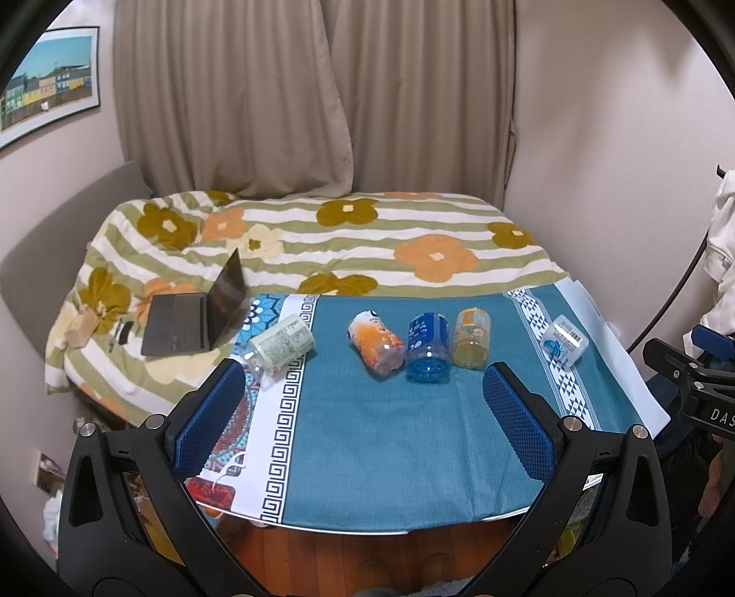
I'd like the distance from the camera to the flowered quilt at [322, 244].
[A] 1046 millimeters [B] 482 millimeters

A

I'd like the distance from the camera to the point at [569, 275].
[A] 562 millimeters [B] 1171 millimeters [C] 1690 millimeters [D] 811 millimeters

D

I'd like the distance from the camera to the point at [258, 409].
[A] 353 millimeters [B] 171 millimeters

A

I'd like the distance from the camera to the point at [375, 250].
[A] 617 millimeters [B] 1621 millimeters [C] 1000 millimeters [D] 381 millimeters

C

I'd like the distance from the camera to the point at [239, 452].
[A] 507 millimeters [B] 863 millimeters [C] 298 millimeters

C

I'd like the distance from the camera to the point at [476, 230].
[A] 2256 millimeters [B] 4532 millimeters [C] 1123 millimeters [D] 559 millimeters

C

